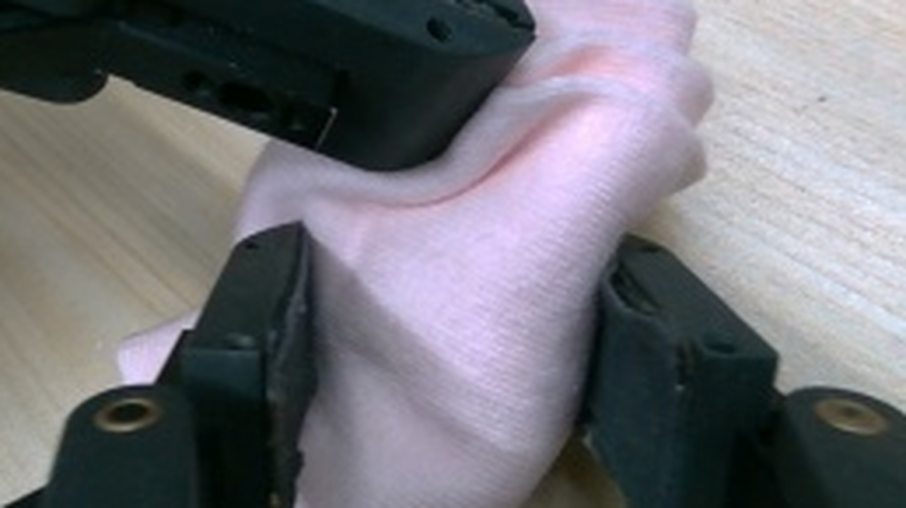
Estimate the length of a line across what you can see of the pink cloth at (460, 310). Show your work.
Actual size ~ 4.5 cm
Endpoints: (246, 201), (583, 373)
Size in pixels = sqrt((583 - 246)**2 + (373 - 201)**2) = 378 px
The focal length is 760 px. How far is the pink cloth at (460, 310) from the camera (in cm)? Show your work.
Distance from the camera = focal length * actual size / size in pixels = 760 * 4.5 / 378 = 9.0 cm
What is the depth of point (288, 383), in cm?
7.3
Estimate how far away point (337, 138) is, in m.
0.088
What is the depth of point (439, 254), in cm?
8.7
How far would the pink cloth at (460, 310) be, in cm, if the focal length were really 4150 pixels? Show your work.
Distance from the camera = focal length * actual size / size in pixels = 4150 * 4.5 / 378 = 49.4 cm
